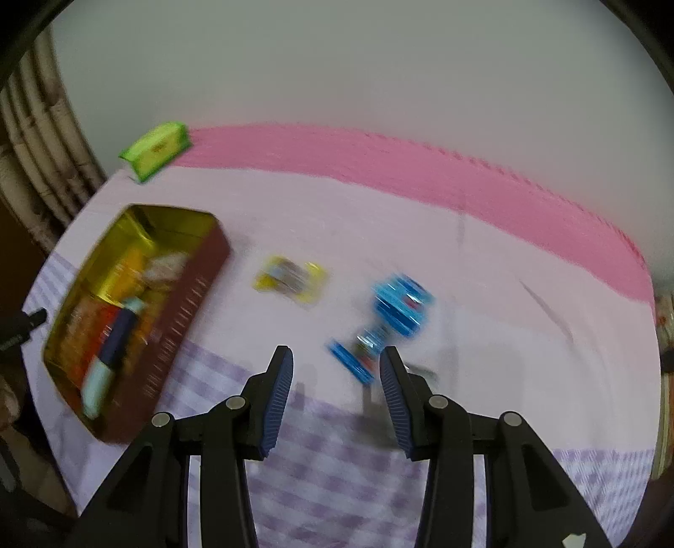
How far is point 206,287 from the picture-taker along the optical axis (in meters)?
0.224

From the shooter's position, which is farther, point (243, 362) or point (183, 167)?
point (183, 167)

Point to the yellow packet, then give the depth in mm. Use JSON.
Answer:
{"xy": [291, 278], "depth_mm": 246}

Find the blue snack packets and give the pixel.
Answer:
[392, 321]

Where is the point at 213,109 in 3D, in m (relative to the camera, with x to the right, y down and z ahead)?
(-0.253, -0.392, 0.414)

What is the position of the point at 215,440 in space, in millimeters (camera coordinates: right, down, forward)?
(-33, 42, 60)

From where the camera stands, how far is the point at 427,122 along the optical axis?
0.339m

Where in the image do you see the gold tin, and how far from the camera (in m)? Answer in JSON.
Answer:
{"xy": [198, 270], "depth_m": 0.208}

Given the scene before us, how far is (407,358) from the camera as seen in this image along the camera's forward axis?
0.717 ft

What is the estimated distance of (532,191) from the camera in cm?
34.4

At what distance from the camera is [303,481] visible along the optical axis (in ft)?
0.544

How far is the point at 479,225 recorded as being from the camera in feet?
0.974

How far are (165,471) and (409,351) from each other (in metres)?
0.209

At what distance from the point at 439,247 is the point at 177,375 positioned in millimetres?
299

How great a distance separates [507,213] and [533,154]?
0.448 ft

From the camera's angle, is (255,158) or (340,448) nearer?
(340,448)

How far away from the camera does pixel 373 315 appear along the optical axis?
0.234 m

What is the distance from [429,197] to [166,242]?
0.332 m

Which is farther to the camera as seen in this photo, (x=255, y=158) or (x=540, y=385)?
(x=255, y=158)

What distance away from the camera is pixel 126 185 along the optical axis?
0.302 m
